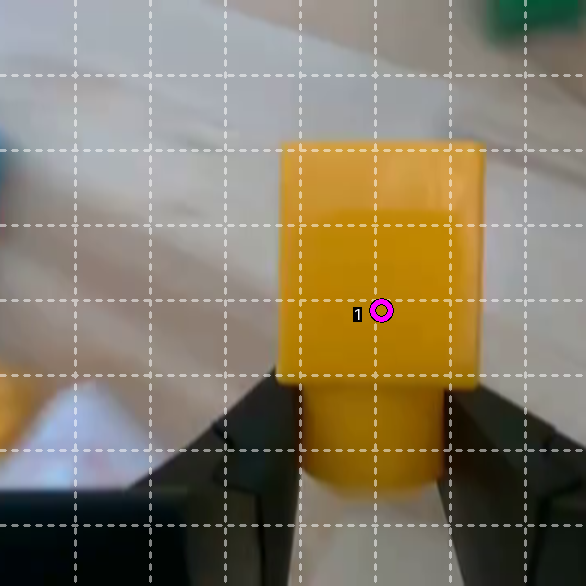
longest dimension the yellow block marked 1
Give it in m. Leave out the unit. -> 0.056
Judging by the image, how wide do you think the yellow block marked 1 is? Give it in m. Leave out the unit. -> 0.032
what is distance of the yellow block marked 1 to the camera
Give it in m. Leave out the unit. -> 0.083
